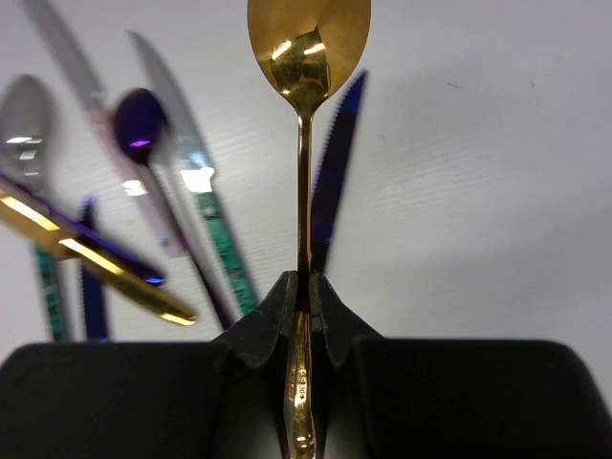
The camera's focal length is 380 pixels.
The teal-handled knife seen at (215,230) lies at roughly 252 mm from the camera.
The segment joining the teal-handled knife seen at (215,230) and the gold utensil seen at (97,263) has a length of 90 mm.
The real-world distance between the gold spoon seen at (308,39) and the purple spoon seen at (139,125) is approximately 168 mm.
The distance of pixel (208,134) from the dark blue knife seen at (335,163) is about 87 mm.
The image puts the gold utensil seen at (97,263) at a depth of 263 mm.
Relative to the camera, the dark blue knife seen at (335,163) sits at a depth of 245 mm.
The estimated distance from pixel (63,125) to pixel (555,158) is 330 mm.
